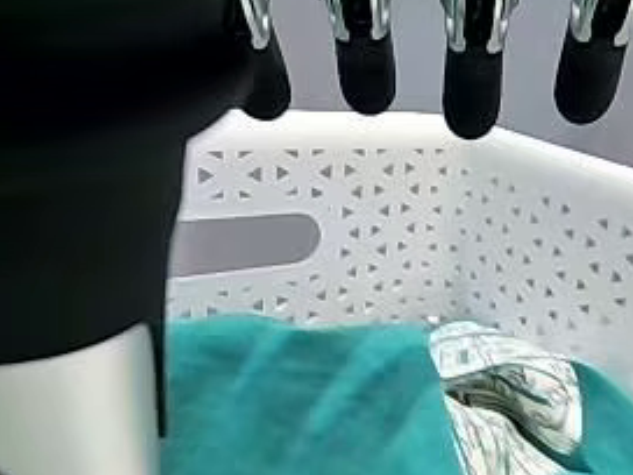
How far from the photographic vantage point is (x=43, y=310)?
56 millimetres

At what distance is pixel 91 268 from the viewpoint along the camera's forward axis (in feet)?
0.184

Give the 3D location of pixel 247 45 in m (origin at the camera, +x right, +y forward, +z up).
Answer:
(-0.005, 0.059, 0.014)

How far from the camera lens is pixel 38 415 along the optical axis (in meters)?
0.061

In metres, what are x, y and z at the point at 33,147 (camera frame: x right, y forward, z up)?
(-0.017, 0.049, 0.005)

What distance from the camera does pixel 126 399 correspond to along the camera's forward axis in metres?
0.065

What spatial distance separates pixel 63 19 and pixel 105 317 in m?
0.022

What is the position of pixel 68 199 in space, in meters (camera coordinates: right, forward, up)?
(-0.016, 0.053, 0.002)

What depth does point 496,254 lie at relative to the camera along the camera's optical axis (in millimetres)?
322

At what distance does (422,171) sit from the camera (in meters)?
0.332

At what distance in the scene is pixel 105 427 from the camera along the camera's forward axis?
0.064 meters

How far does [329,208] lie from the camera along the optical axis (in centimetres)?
32.1

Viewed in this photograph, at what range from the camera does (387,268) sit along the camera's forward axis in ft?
1.108
